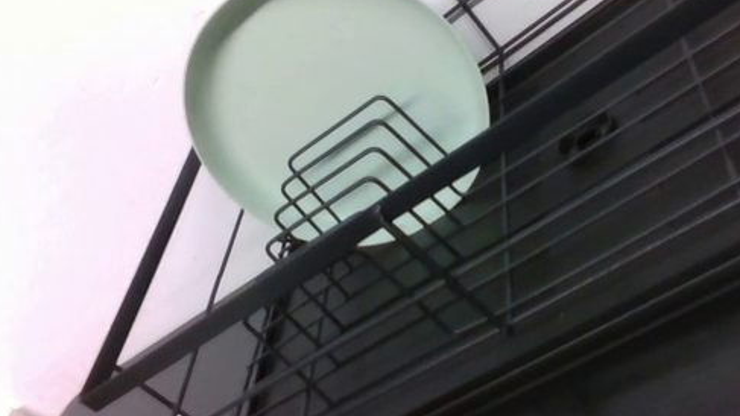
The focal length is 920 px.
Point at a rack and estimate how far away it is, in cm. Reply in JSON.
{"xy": [698, 119], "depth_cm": 51.0}
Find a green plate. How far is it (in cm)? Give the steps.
Location: (310, 43)
Edges: (204, 164), (434, 13)
Size in the image = √((434 - 204)² + (164 - 13)²) = 275 px
Real size ≈ 18.1 cm
Depth = focal length · real size / size in the image = 920 · 18.1 / 275 = 60.6 cm
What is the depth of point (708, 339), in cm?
41.3
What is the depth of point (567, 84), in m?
0.382
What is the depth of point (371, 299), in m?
0.607
